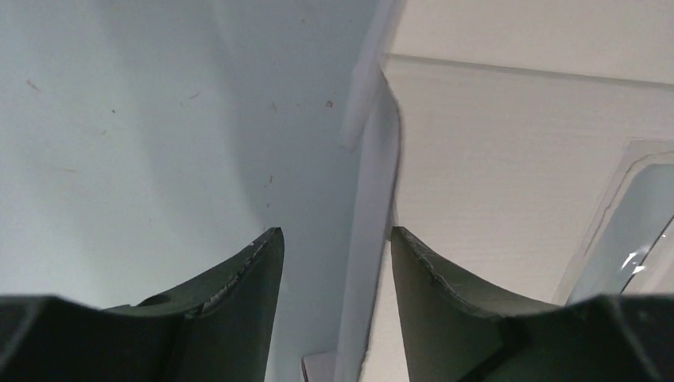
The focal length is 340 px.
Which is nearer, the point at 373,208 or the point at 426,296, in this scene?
the point at 426,296

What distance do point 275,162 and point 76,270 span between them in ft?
0.406

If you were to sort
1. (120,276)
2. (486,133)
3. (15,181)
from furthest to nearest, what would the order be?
1. (486,133)
2. (120,276)
3. (15,181)

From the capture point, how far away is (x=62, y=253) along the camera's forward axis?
182 mm

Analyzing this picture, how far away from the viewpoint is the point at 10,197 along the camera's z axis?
16.8 centimetres

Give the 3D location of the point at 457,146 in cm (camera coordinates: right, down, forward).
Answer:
(7.5, -2.9, 21.6)

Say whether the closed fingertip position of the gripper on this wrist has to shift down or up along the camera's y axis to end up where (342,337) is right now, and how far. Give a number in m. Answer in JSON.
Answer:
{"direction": "down", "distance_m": 0.090}

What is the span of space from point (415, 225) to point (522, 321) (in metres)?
0.186

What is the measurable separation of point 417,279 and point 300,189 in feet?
0.423

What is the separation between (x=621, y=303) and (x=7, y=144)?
8.97 inches

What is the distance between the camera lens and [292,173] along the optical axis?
0.208 meters

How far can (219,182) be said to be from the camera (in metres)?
0.196

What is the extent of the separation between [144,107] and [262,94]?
6.1 centimetres

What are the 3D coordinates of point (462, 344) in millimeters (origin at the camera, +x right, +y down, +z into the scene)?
(22, 28, 61)

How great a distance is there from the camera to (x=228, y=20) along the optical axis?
0.174 meters

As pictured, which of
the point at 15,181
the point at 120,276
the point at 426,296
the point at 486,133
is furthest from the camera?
the point at 486,133

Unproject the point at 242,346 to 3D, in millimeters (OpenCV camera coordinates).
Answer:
(-24, 38, 84)

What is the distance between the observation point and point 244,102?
18.8 centimetres

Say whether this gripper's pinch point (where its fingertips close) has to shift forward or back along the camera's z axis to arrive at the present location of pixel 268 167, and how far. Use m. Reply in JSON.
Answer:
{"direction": "forward", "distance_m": 0.053}

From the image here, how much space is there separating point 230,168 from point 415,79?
0.387ft

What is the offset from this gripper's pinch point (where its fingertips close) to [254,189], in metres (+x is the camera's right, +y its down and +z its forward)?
(-0.049, -0.020, 0.055)

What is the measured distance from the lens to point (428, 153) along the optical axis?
8.41 inches

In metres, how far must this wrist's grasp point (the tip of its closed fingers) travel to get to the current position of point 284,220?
0.074

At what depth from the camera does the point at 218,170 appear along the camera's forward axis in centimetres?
19.5

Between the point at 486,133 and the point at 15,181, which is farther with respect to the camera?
the point at 486,133

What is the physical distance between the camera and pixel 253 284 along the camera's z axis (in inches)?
3.72

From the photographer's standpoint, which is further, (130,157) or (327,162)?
(327,162)
